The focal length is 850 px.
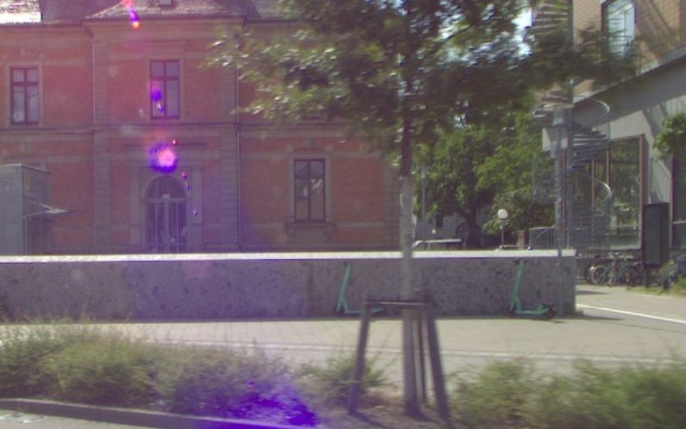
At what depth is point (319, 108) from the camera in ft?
28.9

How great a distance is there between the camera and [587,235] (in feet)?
110

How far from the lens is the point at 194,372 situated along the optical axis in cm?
839

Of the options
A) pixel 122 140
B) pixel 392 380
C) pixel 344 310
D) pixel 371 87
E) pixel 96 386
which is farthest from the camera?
pixel 122 140

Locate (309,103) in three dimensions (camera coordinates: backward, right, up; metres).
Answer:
(-8.99, -0.38, 1.11)

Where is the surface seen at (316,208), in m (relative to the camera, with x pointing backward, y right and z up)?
(-42.01, -1.39, 0.26)

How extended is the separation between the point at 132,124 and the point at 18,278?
17.4m

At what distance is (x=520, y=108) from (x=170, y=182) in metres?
34.1

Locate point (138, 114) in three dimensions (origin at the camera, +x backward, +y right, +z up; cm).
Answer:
(-3525, -871, 413)

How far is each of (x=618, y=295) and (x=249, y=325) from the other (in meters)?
13.8

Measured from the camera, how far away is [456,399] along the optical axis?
805 centimetres

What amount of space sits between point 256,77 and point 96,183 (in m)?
28.4

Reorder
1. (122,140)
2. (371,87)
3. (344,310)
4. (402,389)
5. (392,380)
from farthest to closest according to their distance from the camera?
(122,140) > (344,310) > (392,380) > (402,389) > (371,87)

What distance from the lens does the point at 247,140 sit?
3652 centimetres

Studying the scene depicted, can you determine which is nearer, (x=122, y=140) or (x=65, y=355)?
(x=65, y=355)

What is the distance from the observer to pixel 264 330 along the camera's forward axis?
51.9 ft

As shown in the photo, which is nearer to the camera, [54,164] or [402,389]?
[402,389]

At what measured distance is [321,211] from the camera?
138 ft

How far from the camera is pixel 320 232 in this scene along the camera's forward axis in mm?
36764

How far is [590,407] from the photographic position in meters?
7.13

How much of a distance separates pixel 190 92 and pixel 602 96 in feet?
98.2

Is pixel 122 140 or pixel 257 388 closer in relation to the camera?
pixel 257 388

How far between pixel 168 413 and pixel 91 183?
2908cm
